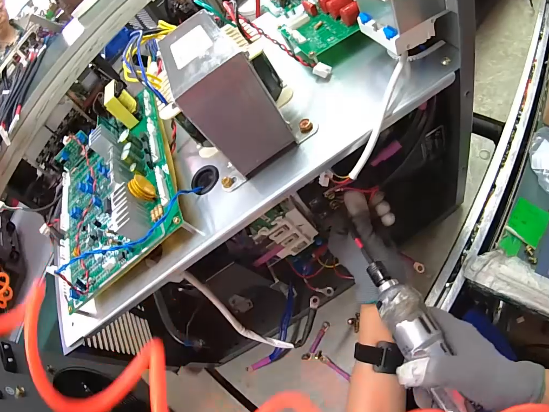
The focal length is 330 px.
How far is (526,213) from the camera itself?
15.34 inches

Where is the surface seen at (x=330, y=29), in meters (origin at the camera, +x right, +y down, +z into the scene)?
(0.050, -0.173, 0.291)

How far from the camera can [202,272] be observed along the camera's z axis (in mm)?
374

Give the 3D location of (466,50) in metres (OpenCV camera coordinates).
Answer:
(0.153, -0.127, 0.216)

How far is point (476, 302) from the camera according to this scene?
0.484m

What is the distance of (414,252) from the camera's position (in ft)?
1.541

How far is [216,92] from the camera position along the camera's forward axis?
0.675ft

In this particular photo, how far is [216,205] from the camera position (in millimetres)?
282

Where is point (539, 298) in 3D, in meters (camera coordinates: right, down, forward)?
(0.354, 0.137, 0.335)

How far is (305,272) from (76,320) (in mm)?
317

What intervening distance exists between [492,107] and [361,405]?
54.6 cm

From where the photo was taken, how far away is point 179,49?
0.760ft

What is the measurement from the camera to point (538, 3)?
542mm

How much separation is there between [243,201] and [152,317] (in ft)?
1.154

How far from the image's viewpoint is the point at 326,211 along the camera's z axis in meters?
0.393

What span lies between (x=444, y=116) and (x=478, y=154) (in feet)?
0.699
